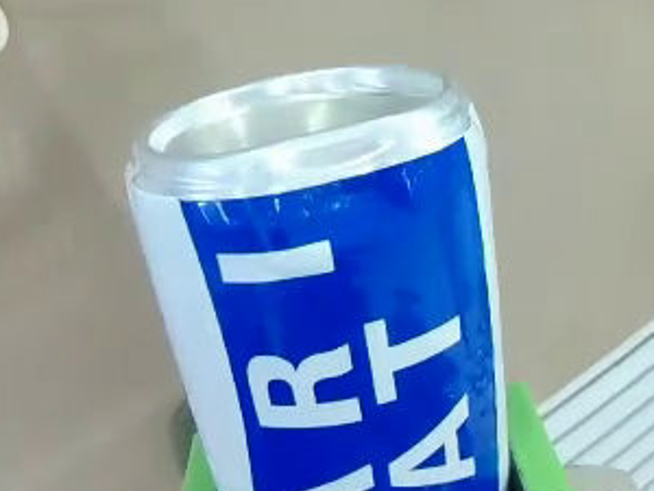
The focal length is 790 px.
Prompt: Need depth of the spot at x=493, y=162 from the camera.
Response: about 49.6 centimetres

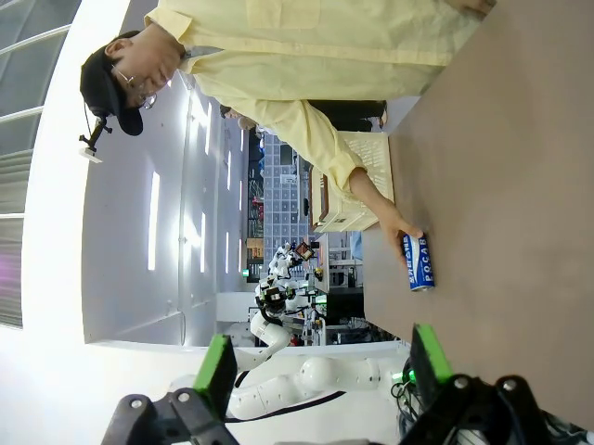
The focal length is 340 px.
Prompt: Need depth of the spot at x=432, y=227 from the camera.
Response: about 67.7 centimetres

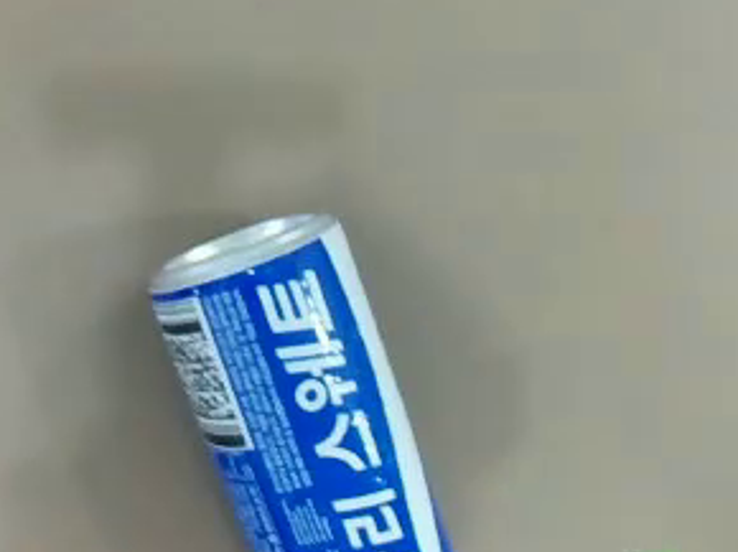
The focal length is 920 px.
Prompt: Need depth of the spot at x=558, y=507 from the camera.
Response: about 30.3 centimetres

